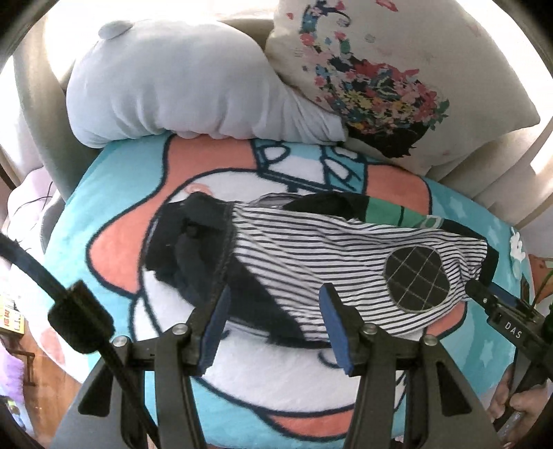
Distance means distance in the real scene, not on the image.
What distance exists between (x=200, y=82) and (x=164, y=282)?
0.694 ft

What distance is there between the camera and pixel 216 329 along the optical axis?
8.7 centimetres

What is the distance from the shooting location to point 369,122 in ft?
0.717

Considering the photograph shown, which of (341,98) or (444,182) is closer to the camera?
(341,98)

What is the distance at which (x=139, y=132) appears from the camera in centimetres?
23.9

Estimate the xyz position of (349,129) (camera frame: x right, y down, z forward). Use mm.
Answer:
(101, -139, 252)

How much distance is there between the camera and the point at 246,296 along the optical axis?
0.156m

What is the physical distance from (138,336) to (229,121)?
0.850 feet

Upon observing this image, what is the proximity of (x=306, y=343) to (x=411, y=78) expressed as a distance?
27.1 cm

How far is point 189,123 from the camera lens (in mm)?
225

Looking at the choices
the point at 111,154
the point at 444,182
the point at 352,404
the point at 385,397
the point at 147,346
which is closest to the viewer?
the point at 385,397

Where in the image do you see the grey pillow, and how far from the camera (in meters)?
(173, 90), 0.176 meters

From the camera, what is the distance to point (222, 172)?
0.256 metres

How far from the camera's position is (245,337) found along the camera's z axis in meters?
0.173

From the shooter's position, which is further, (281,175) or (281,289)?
(281,175)

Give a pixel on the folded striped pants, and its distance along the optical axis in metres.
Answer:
(332,263), 0.205 metres

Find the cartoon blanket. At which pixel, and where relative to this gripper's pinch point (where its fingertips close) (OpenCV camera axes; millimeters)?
(104,193), offset (-232, -87, 87)

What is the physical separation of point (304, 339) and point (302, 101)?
0.881 feet

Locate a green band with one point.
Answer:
(391, 212)

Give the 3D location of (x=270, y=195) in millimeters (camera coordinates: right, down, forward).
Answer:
(-5, -41, 232)

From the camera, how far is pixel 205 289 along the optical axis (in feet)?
0.478

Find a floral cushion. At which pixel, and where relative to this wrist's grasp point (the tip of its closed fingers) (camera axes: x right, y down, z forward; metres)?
[397,69], offset (0.119, -0.192, 0.003)
